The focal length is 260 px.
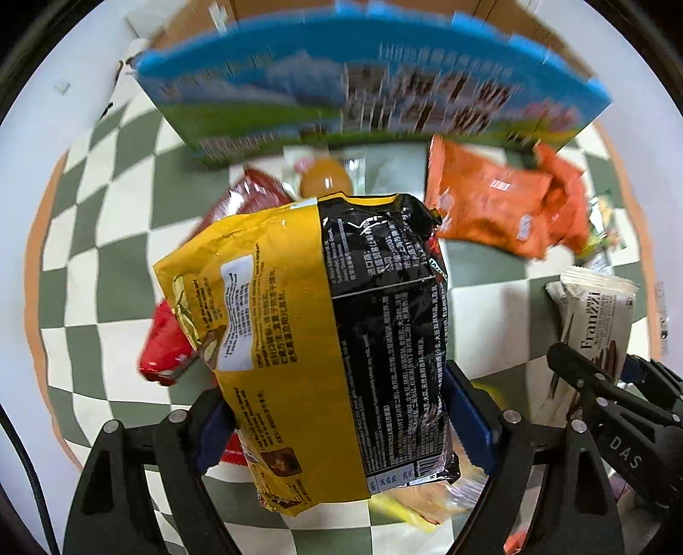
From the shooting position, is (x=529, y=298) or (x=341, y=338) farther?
(x=529, y=298)

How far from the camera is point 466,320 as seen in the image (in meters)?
0.193

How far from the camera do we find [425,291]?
0.081 m

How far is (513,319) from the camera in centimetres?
19.1

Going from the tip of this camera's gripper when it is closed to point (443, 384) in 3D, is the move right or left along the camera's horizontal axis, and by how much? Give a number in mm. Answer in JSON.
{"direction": "right", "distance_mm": 40}

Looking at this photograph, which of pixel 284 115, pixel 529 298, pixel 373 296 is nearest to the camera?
pixel 373 296

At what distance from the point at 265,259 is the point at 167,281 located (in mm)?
47

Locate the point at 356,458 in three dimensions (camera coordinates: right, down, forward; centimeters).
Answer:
(0.5, 6.7, 8.4)

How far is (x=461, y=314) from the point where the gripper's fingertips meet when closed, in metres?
0.114

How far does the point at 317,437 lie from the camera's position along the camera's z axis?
0.267ft

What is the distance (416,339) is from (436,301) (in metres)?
0.014

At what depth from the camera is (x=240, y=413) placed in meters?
0.078

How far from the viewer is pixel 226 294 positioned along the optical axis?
84 mm

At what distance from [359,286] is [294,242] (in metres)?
0.026

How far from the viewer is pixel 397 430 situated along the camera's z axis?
0.277 ft

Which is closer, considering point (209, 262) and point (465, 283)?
point (209, 262)

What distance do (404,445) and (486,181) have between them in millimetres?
207

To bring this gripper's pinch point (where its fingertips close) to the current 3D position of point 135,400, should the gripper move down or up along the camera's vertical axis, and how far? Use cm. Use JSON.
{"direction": "down", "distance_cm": 8.6}

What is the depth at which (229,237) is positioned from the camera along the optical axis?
0.293 ft

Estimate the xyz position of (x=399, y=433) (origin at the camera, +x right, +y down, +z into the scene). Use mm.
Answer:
(21, 56, 85)

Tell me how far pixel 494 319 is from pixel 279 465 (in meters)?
0.192

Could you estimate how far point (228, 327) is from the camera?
83mm

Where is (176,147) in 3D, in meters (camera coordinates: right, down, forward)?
(-0.182, -0.147, 0.214)

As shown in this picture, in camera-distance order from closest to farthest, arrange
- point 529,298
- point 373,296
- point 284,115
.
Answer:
point 373,296
point 284,115
point 529,298

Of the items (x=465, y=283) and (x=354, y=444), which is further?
(x=465, y=283)

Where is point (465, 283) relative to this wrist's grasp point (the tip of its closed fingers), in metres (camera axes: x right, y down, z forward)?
(0.100, -0.034, 0.066)

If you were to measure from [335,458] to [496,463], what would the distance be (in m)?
0.058
